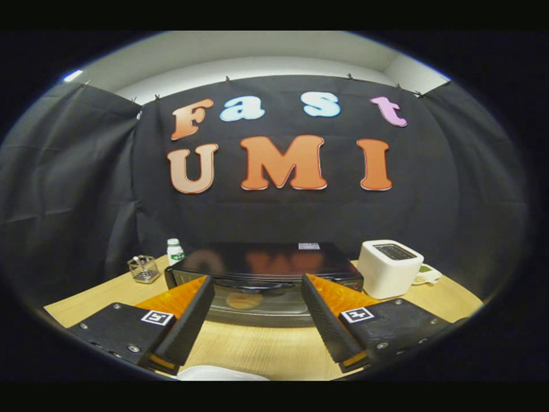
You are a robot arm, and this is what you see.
(1) How far back from the lens is pixel 154,315? Use a full sentence.
Solution: Seen from the camera, pixel 154,315 lies at a depth of 2.5 in.
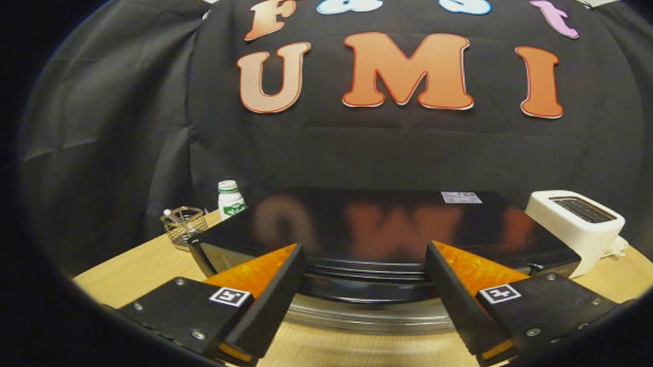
(2) How far back from the lens is the green label at 229,197? Use a full sentence.
Solution: Seen from the camera, the green label at 229,197 lies at a depth of 19.3 in.
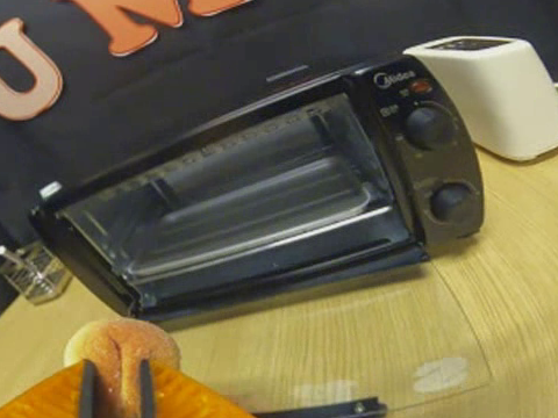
(3) How far back from the lens is pixel 351,312? Use a full sentence.
Solution: Seen from the camera, pixel 351,312 lies at a depth of 12.2 in.
